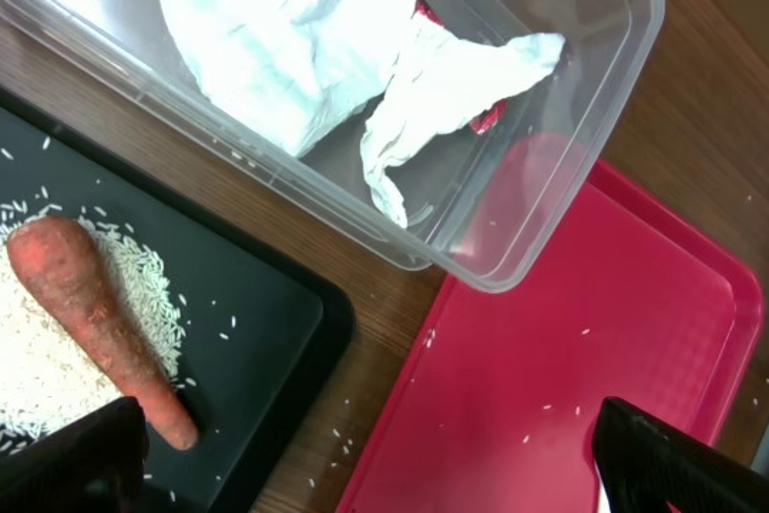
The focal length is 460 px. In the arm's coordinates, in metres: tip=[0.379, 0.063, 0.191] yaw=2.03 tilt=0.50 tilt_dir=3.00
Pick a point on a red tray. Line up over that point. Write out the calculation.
Red tray: pixel (627, 321)
Spot straight below the gripper: (276, 297)
Offset right in the picture ≈ 0.279 m
Offset up in the picture ≈ -0.030 m
Picture right, in the arm's axes = (cos(yaw), sin(yaw)) = (cos(2.03), sin(2.03)) = (-0.443, 0.896)
Picture up, in the arm's axes = (-sin(yaw), cos(yaw)) = (-0.896, -0.443)
Move = offset right · picture right + offset up · picture up = 0.279 · (-0.443, 0.896) + (-0.030) · (-0.896, -0.443) = (-0.097, 0.263) m
Target = tip + move = (0.379, 0.063) + (-0.097, 0.263) = (0.282, 0.326) m
Length of the move = √((-0.097)² + 0.263²) = 0.280 m
Lined up before the move (within 0.02 m)? 0.280 ≥ 0.02, so no
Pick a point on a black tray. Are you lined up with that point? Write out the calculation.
Black tray: pixel (261, 372)
Spot straight below the gripper: (276, 297)
Offset right in the picture ≈ -0.010 m
Offset up in the picture ≈ -0.047 m
Picture right, in the arm's axes = (cos(yaw), sin(yaw)) = (cos(2.03), sin(2.03)) = (-0.443, 0.896)
Picture up, in the arm's axes = (-sin(yaw), cos(yaw)) = (-0.896, -0.443)
Move = offset right · picture right + offset up · picture up = -0.010 · (-0.443, 0.896) + (-0.047) · (-0.896, -0.443) = (0.047, 0.012) m
Target = tip + move = (0.379, 0.063) + (0.047, 0.012) = (0.426, 0.075) m
Length of the move = √(0.047² + 0.012²) = 0.049 m
Lined up (within 0.02 m)? 0.049 ≥ 0.02, so no
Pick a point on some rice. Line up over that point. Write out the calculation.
Rice: pixel (29, 382)
Spot straight below the gripper: (276, 297)
Offset right in the picture ≈ -0.133 m
Offset up in the picture ≈ -0.043 m
Picture right, in the arm's axes = (cos(yaw), sin(yaw)) = (cos(2.03), sin(2.03)) = (-0.443, 0.896)
Picture up, in the arm's axes = (-sin(yaw), cos(yaw)) = (-0.896, -0.443)
Move = offset right · picture right + offset up · picture up = -0.133 · (-0.443, 0.896) + (-0.043) · (-0.896, -0.443) = (0.097, -0.100) m
Target = tip + move = (0.379, 0.063) + (0.097, -0.100) = (0.476, -0.037) m
Length of the move = √(0.097² + (-0.100)²) = 0.139 m
Lined up before the move (within 0.02 m)? 0.139 ≥ 0.02, so no
